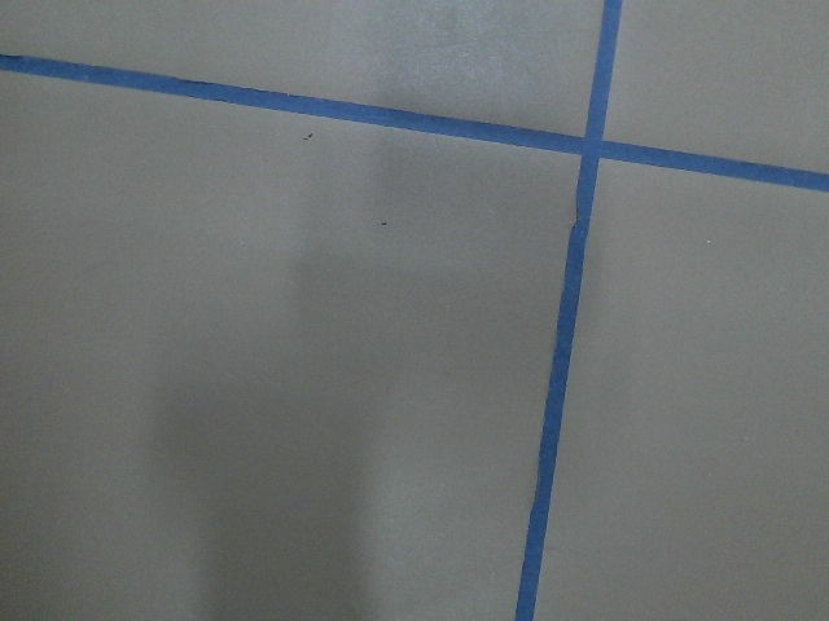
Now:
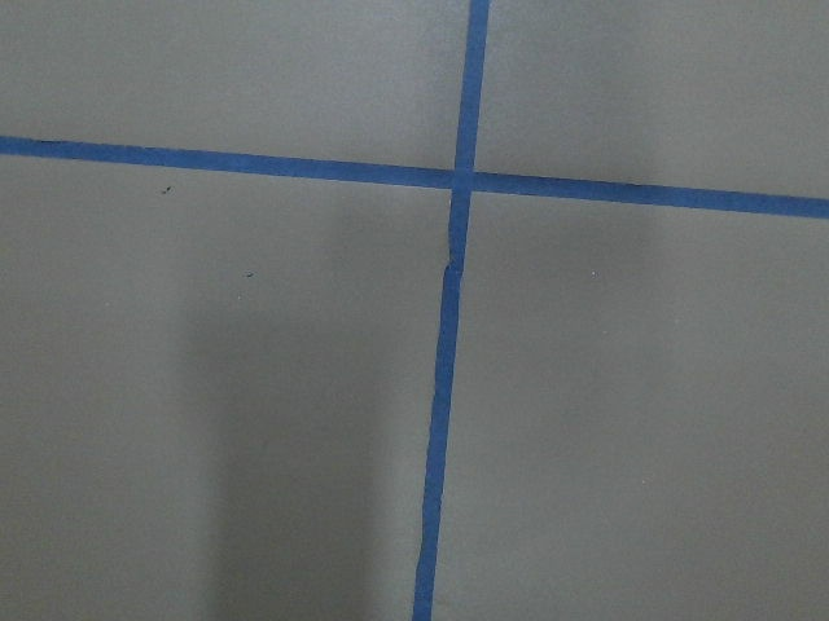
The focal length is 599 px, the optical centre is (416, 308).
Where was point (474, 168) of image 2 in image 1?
[604, 137]
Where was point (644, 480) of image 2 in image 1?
[747, 438]
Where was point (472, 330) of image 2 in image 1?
[593, 288]
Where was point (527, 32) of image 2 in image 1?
[660, 15]
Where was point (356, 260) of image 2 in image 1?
[488, 215]
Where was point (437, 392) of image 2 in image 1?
[557, 345]
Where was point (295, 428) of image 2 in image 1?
[418, 374]
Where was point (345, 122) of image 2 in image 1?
[485, 85]
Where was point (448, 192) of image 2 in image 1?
[578, 157]
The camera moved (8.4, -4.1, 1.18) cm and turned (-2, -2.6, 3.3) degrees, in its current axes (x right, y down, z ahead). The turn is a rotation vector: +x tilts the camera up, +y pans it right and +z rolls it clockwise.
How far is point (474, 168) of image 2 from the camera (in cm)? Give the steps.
Same point in image 1: (604, 137)
Lens distortion: small
Without the rotation = (604, 137) rotated by (2, 2.6, -3.3) degrees = (625, 100)
Disparity in x = 625 - 474 = 151 px
Pixels from centre = 625 - 416 = 209 px
Depth = (focal length * move right - pixels from centre * move ahead) / disparity = (599 * 8.4 - 209 * 1.18) / 151 = (5031.6 - 246.62) / 151 = 4784.98 / 151 = 31.7 cm
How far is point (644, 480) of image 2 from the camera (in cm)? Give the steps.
Same point in image 1: (747, 438)
Lens distortion: small
Without the rotation = (747, 438) rotated by (2, 2.6, -3.3) degrees = (788, 399)
Disparity in x = 788 - 644 = 144 px
Pixels from centre = 788 - 416 = 372 px
Depth = (focal length * move right - pixels from centre * move ahead) / disparity = (599 * 8.4 - 372 * 1.18) / 144 = (5031.6 - 438.96) / 144 = 4592.64 / 144 = 31.9 cm
